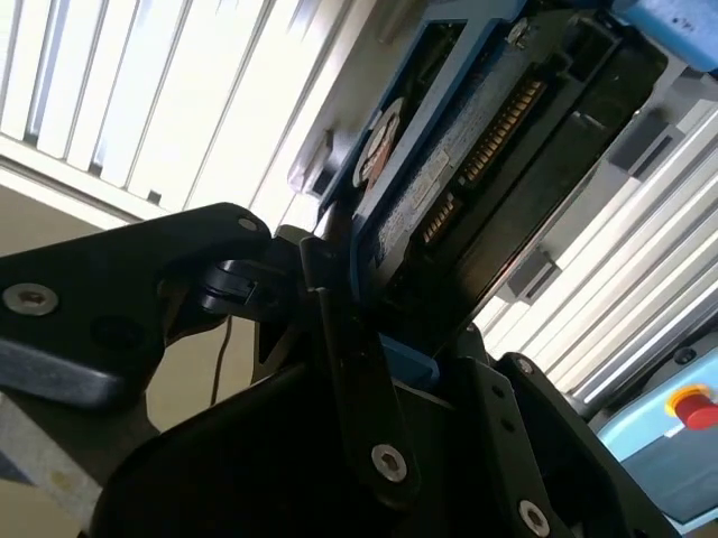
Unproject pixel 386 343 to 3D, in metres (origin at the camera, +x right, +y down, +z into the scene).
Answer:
(0.007, 0.018, 0.104)

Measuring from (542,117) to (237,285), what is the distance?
0.250ft

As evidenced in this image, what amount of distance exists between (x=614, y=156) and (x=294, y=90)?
0.211 m

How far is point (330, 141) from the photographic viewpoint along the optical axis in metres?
0.284

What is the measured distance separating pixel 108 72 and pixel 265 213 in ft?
0.422

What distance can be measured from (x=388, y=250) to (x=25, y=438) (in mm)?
82

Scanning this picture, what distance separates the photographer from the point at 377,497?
2.37 inches

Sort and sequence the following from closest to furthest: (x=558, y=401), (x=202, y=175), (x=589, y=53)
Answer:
(x=589, y=53), (x=558, y=401), (x=202, y=175)

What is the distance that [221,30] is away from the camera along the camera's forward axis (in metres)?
0.258

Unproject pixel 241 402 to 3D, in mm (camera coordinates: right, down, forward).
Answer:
(-19, 23, 75)

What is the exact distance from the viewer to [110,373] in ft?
0.208

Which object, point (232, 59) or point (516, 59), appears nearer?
point (516, 59)

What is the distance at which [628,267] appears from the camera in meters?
0.346

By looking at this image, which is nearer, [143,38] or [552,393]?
[552,393]

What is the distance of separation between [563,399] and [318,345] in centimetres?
6.6

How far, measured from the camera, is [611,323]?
1.229 feet

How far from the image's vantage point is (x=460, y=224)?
0.102 metres

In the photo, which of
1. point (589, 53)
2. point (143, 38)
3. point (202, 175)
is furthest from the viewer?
point (202, 175)

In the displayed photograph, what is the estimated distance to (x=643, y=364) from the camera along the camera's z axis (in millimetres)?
401

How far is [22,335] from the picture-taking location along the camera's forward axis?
61mm

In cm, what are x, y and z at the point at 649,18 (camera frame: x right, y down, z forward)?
(5.3, -4.5, 8.0)

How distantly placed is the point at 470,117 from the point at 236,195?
235mm

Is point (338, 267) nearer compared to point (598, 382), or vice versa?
point (338, 267)
